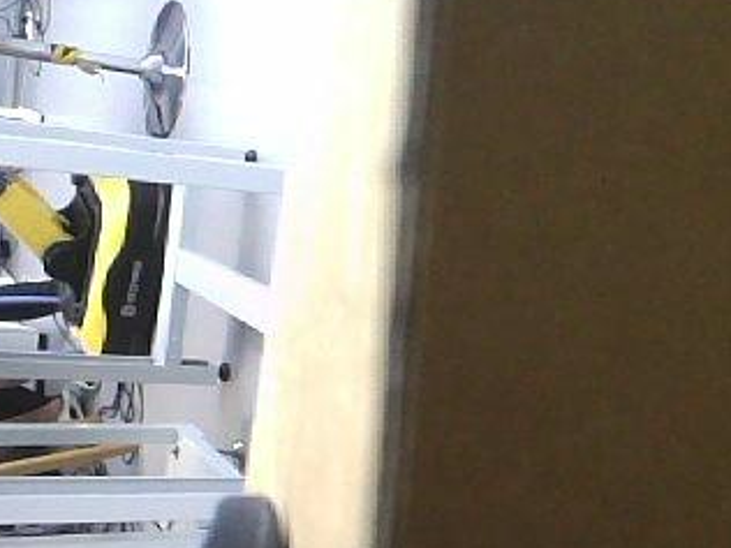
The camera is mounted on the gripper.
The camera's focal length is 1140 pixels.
**If I'm looking through this camera, how far away is the spot at pixel 223,15?
A. 21.6 feet
B. 10.6 feet**
B. 10.6 feet

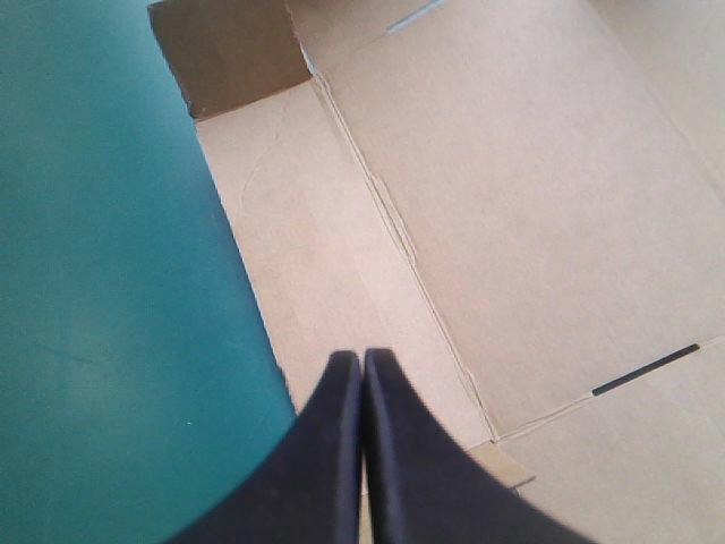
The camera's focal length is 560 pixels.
**If I'm looking through this camera, how far away is the spot at pixel 699,154?
A. 1.2 feet
B. 0.7 feet**
A. 1.2 feet

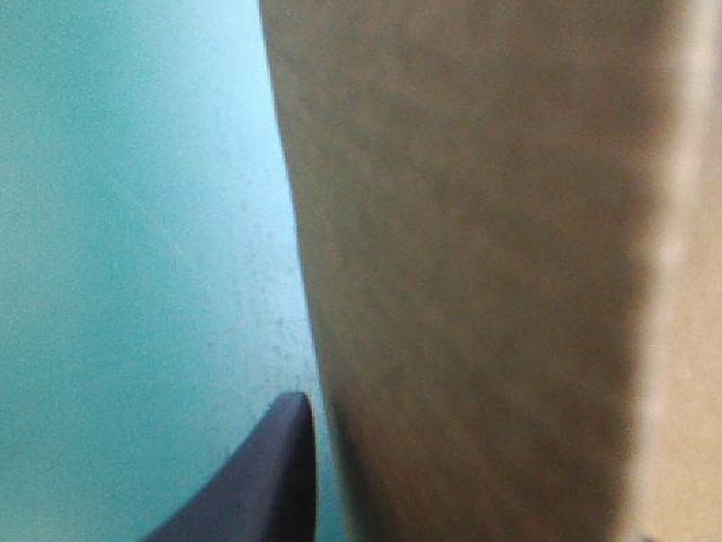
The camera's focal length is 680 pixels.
**If I'm looking through this camera, how far away is the spot at pixel 180,490?
A. 0.3 feet
B. 0.1 feet
C. 1.1 feet
D. 0.6 feet**
C. 1.1 feet

